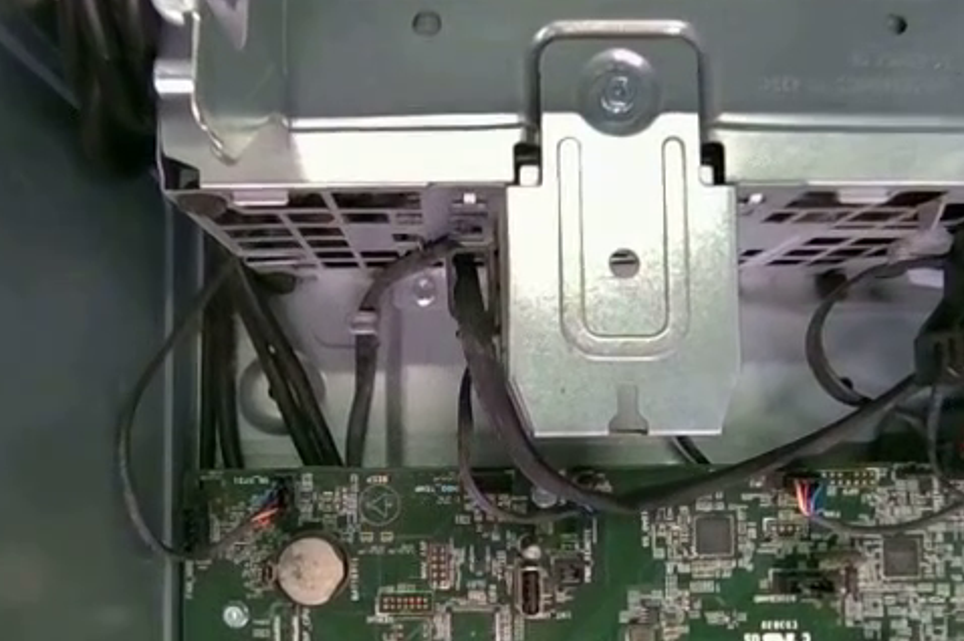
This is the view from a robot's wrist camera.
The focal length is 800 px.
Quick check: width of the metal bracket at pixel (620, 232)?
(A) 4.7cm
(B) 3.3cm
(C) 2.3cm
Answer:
(A)
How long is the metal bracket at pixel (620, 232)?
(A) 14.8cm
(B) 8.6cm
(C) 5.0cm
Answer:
(B)
